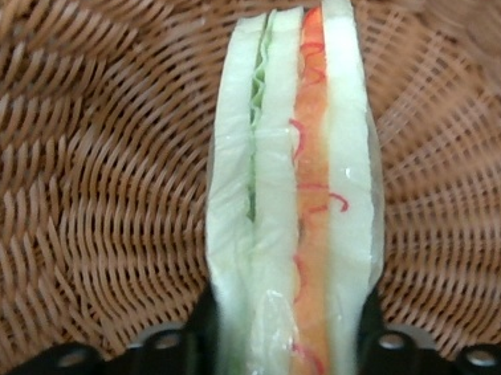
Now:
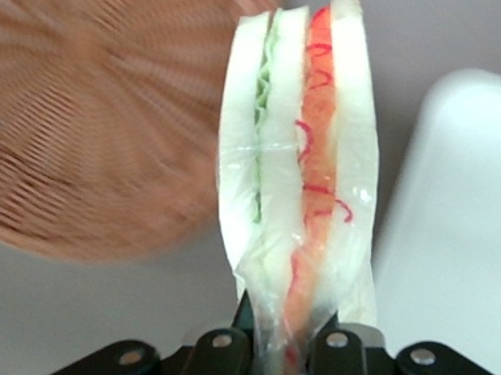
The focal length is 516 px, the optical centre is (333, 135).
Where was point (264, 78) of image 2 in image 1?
moved
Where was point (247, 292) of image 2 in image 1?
on the gripper
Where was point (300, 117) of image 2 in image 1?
moved
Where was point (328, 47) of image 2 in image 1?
moved
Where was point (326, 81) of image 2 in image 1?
moved
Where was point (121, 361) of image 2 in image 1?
on the gripper
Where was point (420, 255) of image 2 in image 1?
out of view
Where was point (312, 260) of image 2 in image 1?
moved
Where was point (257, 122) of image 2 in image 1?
moved
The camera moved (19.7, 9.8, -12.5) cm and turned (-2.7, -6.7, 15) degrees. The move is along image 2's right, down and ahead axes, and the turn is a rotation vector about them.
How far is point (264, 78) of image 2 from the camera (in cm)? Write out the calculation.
In image 1: it moved, so can't triangulate
Estimated depth ≈ 16.3 cm
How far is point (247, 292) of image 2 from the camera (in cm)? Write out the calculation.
In image 1: it moves with the camera, so can't triangulate
Estimated depth ≈ 13.8 cm
